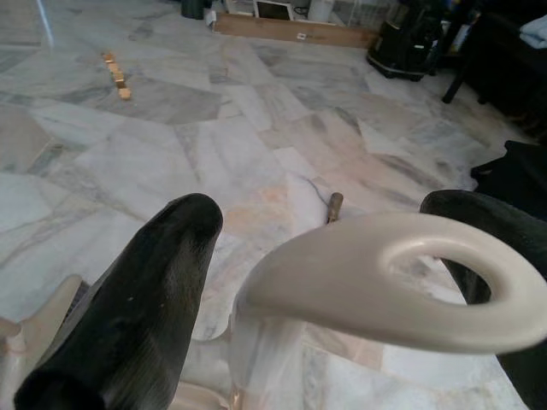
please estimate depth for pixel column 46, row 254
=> 0.85 m
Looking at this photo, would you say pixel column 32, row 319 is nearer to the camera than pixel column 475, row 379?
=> Yes
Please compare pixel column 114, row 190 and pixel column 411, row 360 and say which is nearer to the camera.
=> Pixel column 411, row 360
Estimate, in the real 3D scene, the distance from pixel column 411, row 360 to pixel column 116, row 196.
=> 0.90 m
